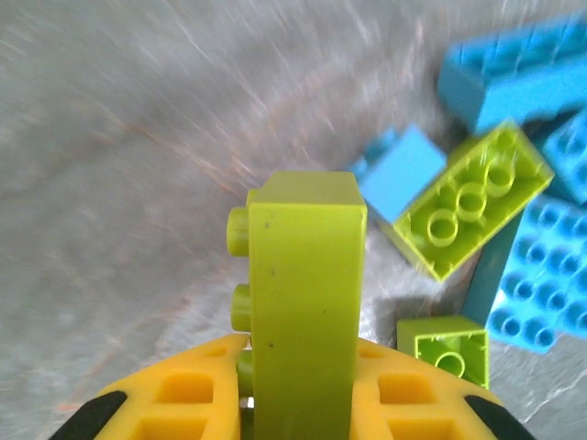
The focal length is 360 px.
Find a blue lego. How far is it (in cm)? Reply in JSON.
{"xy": [526, 295], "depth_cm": 15.1}
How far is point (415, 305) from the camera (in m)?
0.17
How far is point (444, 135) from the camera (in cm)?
16.6
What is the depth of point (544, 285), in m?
0.15
